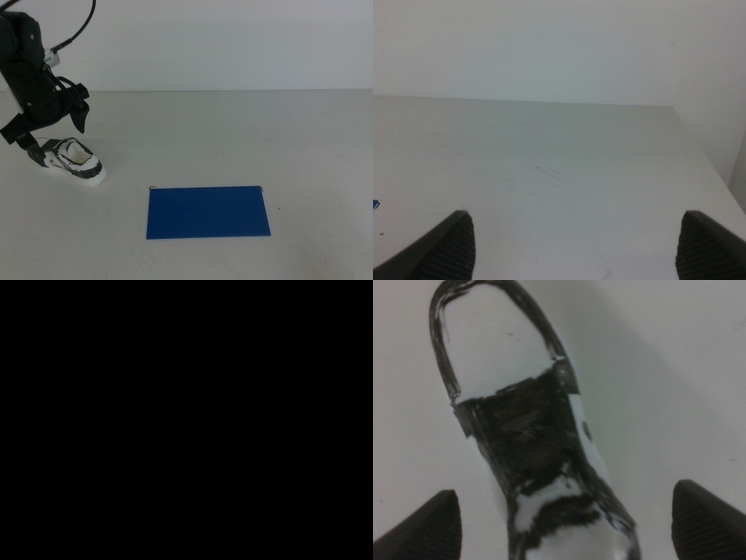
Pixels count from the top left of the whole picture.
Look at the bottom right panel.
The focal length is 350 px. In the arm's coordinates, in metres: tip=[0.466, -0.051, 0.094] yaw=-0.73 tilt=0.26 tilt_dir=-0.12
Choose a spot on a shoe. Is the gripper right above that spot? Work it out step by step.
Shoe: at (566, 496)
Spot straight below the gripper: (571, 511)
Error right in the picture ≈ -0.001 m
Error up in the picture ≈ 0.006 m
Picture right, in the arm's axes = (cos(yaw), sin(yaw)) = (cos(-0.73), sin(-0.73)) = (0.745, -0.667)
Picture up, in the arm's axes = (-sin(yaw), cos(yaw)) = (0.667, 0.745)
Move = error right * picture right + error up * picture up = -0.001 * (0.745, -0.667) + 0.006 * (0.667, 0.745) = (0.003, 0.005) m
Target = tip + move = (0.466, -0.051) + (0.003, 0.005) = (0.469, -0.046) m
Distance to move = sqrt(0.003^2 + 0.005^2) = 0.006 m
Lined up (within 0.02 m)? 0.006 < 0.02, so yes
